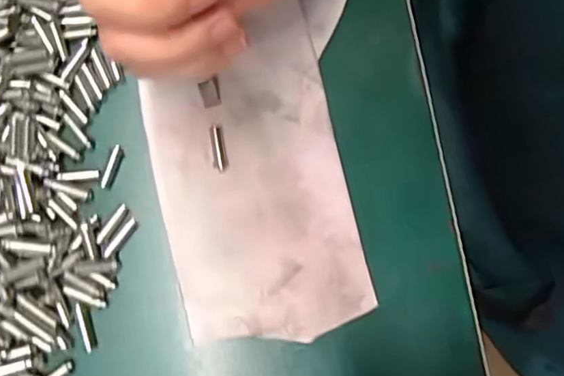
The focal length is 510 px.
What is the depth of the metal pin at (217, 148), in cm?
24.2
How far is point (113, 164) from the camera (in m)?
0.240
